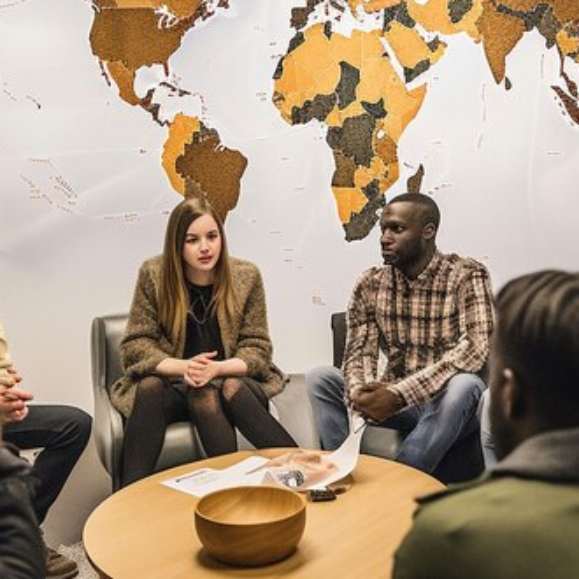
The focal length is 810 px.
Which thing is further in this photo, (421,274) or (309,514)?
(421,274)

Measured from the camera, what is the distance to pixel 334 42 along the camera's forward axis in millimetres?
3937

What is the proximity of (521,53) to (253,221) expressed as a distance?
1558mm

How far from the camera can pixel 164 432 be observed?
119 inches

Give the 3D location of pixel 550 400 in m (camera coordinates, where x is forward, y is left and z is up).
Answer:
(1.05, -0.34, -0.15)

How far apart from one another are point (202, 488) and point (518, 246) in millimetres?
1912

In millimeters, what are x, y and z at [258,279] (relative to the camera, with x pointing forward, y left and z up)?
(3504, 132, 42)

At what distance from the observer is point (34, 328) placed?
3847 mm

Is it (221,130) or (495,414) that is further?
(221,130)

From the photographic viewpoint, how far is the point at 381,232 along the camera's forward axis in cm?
350

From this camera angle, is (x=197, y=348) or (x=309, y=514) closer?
(x=309, y=514)

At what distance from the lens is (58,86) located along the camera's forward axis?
3.88 metres

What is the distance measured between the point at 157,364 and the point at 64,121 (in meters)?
1.45

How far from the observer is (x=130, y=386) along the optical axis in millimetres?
3166

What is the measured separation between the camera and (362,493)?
234cm

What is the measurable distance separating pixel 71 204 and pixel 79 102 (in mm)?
501

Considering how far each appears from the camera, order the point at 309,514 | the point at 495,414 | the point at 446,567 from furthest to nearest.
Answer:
the point at 309,514 → the point at 495,414 → the point at 446,567

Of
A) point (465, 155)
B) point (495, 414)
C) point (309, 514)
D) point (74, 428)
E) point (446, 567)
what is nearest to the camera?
point (446, 567)

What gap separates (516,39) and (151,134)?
187 cm

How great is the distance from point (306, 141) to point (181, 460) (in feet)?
5.86

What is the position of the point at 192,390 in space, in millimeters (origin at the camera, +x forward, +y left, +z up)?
(3132, 376, -390)

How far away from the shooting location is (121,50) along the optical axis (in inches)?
162

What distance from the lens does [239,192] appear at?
4.25 m
